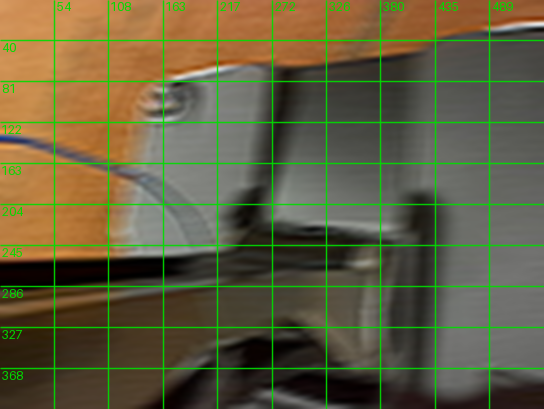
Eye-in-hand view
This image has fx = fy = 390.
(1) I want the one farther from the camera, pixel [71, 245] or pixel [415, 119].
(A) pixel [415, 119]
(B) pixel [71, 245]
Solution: B
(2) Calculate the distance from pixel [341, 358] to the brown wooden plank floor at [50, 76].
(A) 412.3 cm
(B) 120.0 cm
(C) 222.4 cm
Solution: B
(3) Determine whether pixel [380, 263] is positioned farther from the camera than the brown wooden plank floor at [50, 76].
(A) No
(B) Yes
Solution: A
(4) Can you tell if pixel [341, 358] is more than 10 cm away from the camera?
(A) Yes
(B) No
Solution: A
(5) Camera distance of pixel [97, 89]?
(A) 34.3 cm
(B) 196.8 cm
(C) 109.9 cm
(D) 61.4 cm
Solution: C
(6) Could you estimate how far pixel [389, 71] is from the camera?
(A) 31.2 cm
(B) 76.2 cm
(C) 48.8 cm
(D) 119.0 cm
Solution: C
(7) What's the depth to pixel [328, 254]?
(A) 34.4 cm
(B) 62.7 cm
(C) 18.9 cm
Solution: A
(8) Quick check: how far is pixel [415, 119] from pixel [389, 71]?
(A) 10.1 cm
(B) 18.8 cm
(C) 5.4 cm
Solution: A
